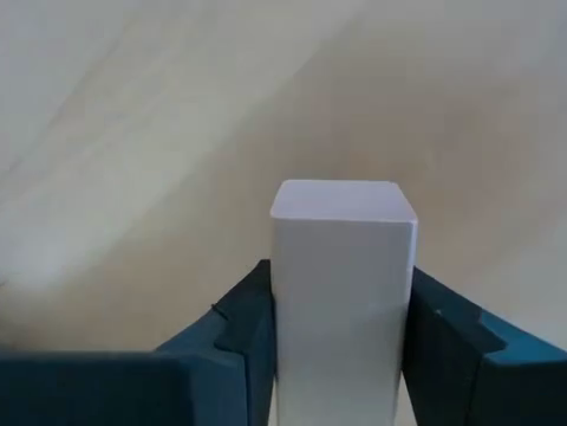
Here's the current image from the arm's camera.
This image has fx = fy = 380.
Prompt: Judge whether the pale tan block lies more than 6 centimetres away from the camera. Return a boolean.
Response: true

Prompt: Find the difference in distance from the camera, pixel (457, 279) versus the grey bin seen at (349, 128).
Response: not visible

